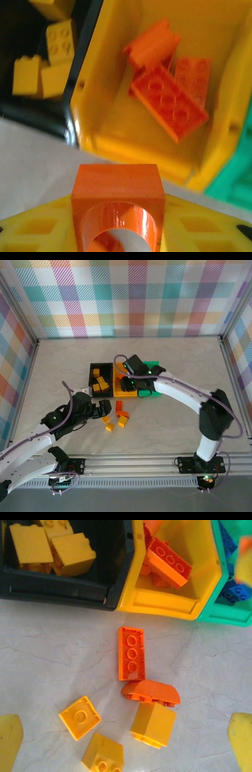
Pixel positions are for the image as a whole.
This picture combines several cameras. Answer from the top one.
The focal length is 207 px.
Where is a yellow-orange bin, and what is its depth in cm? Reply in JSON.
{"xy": [133, 152], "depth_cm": 18.2}
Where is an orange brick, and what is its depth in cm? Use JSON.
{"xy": [117, 186], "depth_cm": 7.4}
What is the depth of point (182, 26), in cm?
21.7
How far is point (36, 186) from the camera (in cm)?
25.7
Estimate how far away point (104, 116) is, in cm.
21.5
